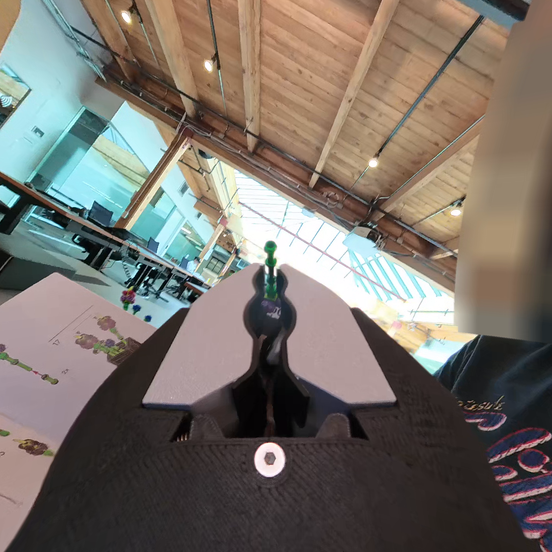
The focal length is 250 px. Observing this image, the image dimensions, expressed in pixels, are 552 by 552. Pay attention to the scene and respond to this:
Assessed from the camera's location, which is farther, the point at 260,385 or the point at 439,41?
the point at 439,41

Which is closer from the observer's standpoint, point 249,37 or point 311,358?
point 311,358

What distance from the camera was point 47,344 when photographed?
0.615 ft

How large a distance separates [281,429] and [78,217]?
8.180ft

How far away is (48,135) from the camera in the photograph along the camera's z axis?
174.39 inches

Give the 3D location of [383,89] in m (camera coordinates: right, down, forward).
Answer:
(1.093, -1.886, 2.684)

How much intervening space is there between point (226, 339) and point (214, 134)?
5284 millimetres

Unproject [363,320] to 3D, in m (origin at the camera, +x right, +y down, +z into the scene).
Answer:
(0.030, 0.016, 0.088)

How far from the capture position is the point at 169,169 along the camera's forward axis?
4.626 m

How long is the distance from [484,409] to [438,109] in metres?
3.213

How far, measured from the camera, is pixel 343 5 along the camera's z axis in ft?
7.442

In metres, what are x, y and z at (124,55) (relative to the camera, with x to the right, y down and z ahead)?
(-2.491, -3.607, 4.295)

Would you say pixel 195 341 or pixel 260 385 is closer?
pixel 195 341

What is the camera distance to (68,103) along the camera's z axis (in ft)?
14.693

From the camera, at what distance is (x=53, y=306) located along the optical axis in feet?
0.677

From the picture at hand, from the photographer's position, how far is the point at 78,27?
398.3 cm

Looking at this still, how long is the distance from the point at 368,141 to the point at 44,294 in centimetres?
381.4

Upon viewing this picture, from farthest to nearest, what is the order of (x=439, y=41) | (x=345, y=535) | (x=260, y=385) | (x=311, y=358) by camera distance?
(x=439, y=41)
(x=260, y=385)
(x=311, y=358)
(x=345, y=535)

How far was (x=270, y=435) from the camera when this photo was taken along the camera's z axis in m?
0.242

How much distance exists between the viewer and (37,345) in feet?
0.605

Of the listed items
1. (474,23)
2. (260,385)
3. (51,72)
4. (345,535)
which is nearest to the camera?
(345,535)

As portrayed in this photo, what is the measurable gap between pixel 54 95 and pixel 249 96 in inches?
134.79

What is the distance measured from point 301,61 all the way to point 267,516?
12.259ft
